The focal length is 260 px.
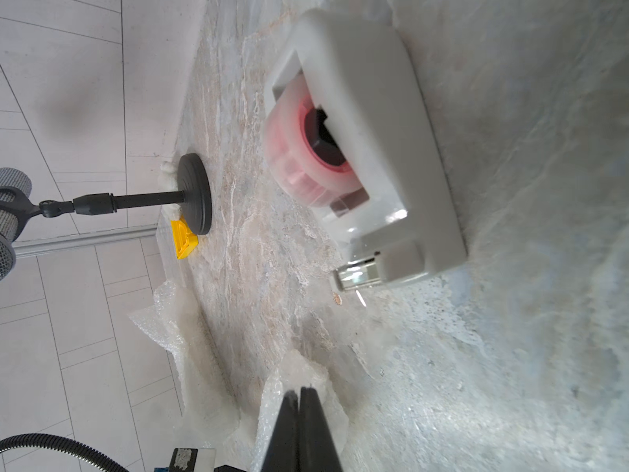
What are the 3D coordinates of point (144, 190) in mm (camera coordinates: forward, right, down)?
(664, -441, -109)

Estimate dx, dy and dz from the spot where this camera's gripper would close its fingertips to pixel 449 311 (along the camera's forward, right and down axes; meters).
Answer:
(0.042, 0.072, -0.019)

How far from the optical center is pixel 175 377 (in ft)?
2.654

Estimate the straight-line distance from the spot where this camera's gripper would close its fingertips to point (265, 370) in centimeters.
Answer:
26.1

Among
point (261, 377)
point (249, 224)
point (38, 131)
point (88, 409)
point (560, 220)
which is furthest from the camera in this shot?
point (88, 409)

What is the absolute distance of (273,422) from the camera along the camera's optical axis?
0.671ft

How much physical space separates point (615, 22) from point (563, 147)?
0.032 m

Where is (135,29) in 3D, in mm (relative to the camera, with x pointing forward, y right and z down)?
(319, -219, -233)

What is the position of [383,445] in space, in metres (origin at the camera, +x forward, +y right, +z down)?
(0.184, 0.048, 0.138)

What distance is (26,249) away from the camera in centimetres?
69.2

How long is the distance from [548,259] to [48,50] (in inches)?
19.67

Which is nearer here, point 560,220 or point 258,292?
point 560,220

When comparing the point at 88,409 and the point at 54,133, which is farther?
the point at 88,409

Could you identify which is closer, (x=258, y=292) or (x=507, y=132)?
(x=507, y=132)

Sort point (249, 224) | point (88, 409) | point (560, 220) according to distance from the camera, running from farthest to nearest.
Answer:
point (88, 409), point (249, 224), point (560, 220)

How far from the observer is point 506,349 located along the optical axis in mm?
118

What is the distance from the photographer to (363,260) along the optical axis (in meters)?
0.121

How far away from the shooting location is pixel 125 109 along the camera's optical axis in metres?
0.419

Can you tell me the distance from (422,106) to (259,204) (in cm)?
17.9

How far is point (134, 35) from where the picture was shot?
325 millimetres

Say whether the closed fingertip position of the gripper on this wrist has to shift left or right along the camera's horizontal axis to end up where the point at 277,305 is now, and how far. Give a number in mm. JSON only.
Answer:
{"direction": "left", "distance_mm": 35}

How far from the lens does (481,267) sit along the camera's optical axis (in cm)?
12.0

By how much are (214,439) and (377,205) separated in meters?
0.477

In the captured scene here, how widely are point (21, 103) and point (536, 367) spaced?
59.0 cm

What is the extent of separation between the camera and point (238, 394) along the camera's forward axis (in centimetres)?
42.8

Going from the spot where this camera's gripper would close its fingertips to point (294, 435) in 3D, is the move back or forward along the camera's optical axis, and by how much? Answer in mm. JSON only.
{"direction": "back", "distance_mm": 24}
